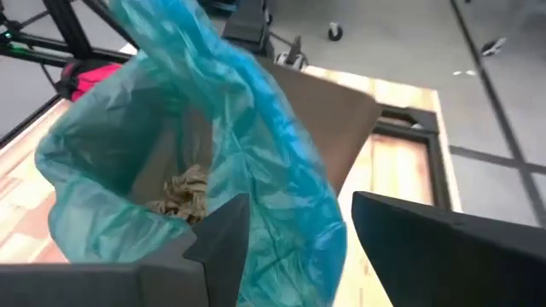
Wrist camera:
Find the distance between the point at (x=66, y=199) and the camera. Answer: Seen from the camera, the point at (x=66, y=199) lies at a depth of 170 millimeters.
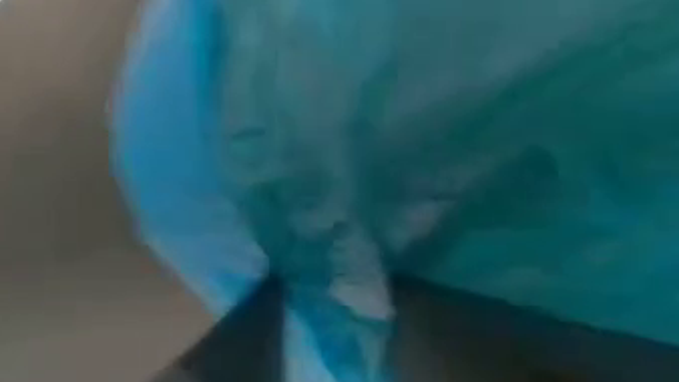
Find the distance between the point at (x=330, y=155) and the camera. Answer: Seen from the camera, the point at (x=330, y=155) lies at a depth of 88 millimeters.
